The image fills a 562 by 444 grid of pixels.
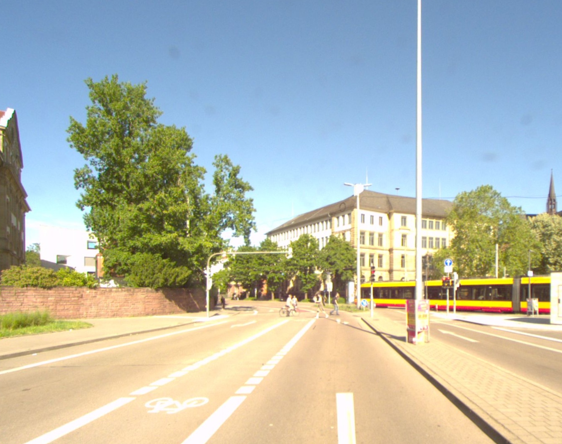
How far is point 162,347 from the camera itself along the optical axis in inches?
530

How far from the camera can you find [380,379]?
6.85m

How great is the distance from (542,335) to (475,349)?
21.3 feet

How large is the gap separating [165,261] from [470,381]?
3029 cm

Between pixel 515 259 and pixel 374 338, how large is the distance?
55.6 meters

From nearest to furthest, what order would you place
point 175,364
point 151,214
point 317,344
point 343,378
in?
point 343,378
point 175,364
point 317,344
point 151,214

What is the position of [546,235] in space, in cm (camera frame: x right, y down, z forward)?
(4812, 189, 6297)

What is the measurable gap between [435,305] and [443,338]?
27521 millimetres

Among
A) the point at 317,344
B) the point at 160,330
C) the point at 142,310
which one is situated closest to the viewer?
the point at 317,344

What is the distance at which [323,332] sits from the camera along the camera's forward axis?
54.0 feet

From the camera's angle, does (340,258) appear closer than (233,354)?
No

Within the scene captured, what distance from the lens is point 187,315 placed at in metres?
32.7

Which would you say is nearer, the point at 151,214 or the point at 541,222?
the point at 151,214

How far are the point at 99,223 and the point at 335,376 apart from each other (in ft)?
117

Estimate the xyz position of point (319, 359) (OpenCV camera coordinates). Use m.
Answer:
(1.05, 3.61, 9.53)

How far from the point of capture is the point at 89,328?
1963cm

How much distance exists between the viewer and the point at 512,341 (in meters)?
12.2

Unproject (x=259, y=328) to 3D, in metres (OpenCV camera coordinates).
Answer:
(-1.06, 5.66, 19.87)

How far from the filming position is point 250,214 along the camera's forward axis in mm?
40575

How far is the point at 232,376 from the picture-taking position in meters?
7.89

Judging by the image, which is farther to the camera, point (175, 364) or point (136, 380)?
point (175, 364)

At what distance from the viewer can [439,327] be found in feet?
58.0

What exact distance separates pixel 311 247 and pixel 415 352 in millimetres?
69636
